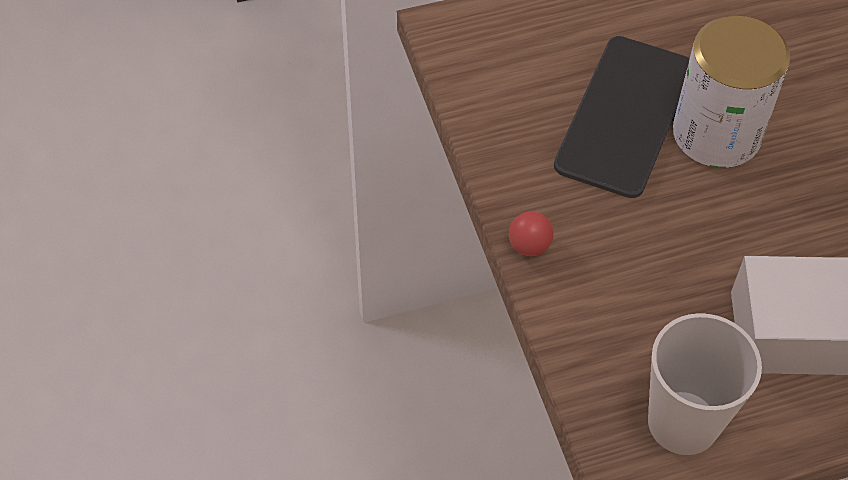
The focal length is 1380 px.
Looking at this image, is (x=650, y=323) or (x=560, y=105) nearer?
(x=650, y=323)

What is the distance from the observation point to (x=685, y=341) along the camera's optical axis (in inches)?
38.23

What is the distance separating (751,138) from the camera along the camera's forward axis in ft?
3.63

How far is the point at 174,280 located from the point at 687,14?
1.04 meters

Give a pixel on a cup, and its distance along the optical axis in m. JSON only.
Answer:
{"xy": [700, 376], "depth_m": 1.001}

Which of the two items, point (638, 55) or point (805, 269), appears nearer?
point (805, 269)

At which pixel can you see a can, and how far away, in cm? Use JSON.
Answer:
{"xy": [730, 91], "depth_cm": 105.4}

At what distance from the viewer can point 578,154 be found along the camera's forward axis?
1.13 metres

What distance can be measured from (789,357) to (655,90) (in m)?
0.28

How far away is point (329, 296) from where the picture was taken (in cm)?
202.7

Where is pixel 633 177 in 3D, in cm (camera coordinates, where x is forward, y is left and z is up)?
(112.2, -17.0, 5.1)

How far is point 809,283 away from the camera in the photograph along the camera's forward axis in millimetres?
1015

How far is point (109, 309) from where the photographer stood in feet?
6.60

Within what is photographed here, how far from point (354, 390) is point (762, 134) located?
952 millimetres

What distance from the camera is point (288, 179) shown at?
7.026 ft

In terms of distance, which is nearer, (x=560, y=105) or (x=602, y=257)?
(x=602, y=257)

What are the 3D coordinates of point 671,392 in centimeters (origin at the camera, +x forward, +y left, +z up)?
(91.9, -16.4, -10.1)

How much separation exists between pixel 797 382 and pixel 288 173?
123.7 cm

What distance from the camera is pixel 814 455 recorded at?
99.8 centimetres
